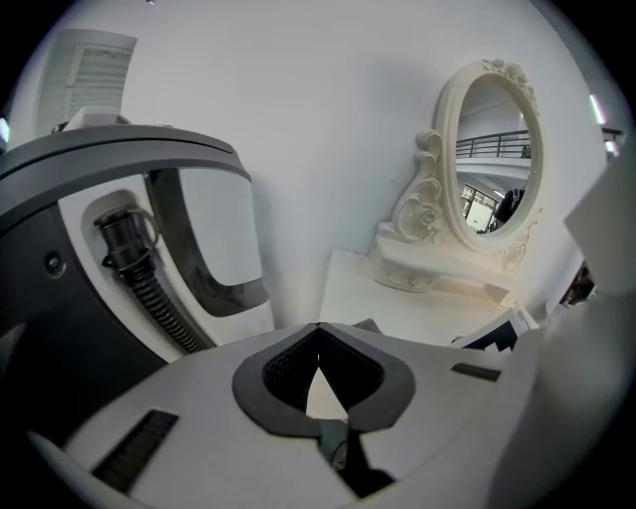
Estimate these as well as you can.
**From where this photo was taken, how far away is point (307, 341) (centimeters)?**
approx. 8.7 centimeters

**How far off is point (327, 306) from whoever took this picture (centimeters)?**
approx. 29.9 centimeters

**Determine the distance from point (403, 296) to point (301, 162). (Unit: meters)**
approx. 0.477 meters

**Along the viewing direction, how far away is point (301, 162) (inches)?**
approx. 16.2 inches

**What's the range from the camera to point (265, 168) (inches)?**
approx. 17.2 inches

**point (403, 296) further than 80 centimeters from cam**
no

